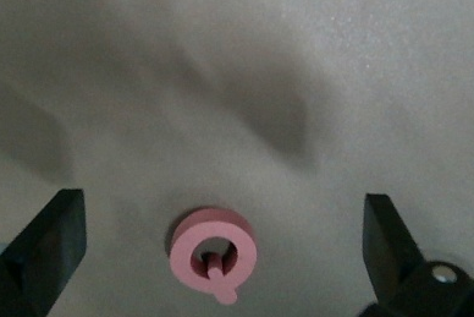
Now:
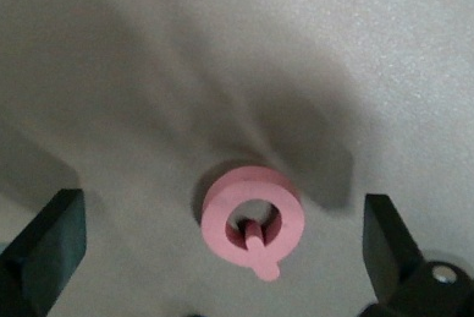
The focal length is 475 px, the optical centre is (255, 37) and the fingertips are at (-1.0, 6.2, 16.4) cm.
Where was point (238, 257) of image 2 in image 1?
[201, 285]
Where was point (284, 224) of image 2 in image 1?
[239, 257]
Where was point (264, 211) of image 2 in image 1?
[223, 245]
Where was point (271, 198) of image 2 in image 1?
[228, 236]
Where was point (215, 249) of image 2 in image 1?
[182, 278]
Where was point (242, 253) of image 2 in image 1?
[205, 282]
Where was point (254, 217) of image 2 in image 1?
[215, 250]
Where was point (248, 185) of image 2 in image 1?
[209, 225]
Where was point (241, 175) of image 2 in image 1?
[203, 216]
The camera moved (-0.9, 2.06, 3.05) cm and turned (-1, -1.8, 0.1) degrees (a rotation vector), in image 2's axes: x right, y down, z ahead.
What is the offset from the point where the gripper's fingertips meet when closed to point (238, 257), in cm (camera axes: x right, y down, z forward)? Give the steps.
In image 1: (201, 285)
Lens distortion: small
With the camera's turn undone = (201, 285) rotated by (1, 1.8, -0.1) degrees = (217, 274)
Parallax in x = 217 - 238 = -21 px
Pixels from centre = 217 - 255 = -38 px
Depth = (focal length * move right - pixels from centre * move ahead) / parallax = (475 * (-0.9) - (-38) * 3.05) / (-21) = (-427.5 - (-115.9)) / (-21) = -311.6 / (-21) = 14.8 cm
Right of the camera = (x - centre x) * depth / focal length = (238 - 255) * 14.8 / 475 = -0.5 cm
Down from the camera = (y - centre y) * depth / focal length = (257 - 37) * 14.8 / 475 = 6.9 cm
Offset = (right, down, depth) - fingertips = (-0.5, 6.9, 14.8) - (-1.0, 6.2, 16.4) = (0.5, 0.7, -1.6) cm
Between the fingers? yes
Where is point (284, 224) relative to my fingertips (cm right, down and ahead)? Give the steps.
In image 1: (239, 257)
Lens distortion: small
With the camera's turn undone = (239, 257) rotated by (1, 1.8, -0.1) degrees = (254, 247)
Parallax in x = 254 - 284 = -30 px
Pixels from centre = 254 - 255 = -1 px
Depth = (focal length * move right - pixels from centre * move ahead) / parallax = (475 * (-0.9) - (-1) * 3.05) / (-30) = (-427.5 - (-3.05)) / (-30) = -424.45 / (-30) = 14.1 cm
Right of the camera = (x - centre x) * depth / focal length = (284 - 255) * 14.1 / 475 = 0.9 cm
Down from the camera = (y - centre y) * depth / focal length = (224 - 37) * 14.1 / 475 = 5.6 cm
Offset = (right, down, depth) - fingertips = (0.9, 5.6, 14.1) - (-1.0, 6.2, 16.4) = (1.9, -0.6, -2.3) cm
Between the fingers? yes
